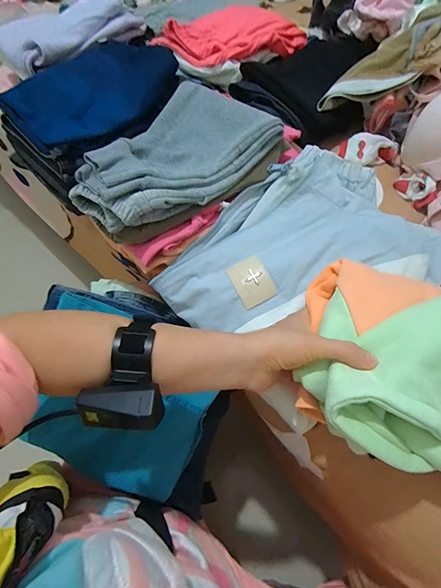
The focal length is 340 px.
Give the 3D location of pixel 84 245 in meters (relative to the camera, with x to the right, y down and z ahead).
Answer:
(-0.376, -0.136, 0.935)

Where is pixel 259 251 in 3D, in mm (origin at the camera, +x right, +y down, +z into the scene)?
(51, -56, 442)

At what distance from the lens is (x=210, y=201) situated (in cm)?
47.6

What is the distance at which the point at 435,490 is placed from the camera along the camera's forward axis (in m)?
0.332

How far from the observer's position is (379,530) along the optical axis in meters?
0.362

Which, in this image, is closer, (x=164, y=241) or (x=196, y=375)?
(x=196, y=375)

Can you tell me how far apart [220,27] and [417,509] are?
0.898m

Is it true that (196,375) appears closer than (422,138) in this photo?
Yes

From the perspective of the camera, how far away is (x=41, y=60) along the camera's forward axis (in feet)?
2.077

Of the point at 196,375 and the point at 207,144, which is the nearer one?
the point at 196,375

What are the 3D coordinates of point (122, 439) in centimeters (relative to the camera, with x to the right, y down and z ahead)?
(-12.3, 18.3, 42.3)

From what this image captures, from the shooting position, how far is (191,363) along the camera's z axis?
0.304m

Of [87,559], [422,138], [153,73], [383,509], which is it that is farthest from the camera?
[153,73]

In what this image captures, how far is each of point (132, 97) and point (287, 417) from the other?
54.2 cm

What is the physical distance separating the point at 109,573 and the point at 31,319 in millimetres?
214

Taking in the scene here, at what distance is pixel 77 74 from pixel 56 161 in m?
0.216

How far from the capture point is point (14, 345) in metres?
0.292

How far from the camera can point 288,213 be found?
45.5 cm

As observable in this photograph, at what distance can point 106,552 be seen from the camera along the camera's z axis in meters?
0.226

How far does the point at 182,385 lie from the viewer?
1.031 feet

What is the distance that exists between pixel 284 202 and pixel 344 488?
1.177 feet

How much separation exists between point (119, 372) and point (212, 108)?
429 mm

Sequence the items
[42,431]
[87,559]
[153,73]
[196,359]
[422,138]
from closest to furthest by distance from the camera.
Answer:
1. [87,559]
2. [196,359]
3. [42,431]
4. [422,138]
5. [153,73]
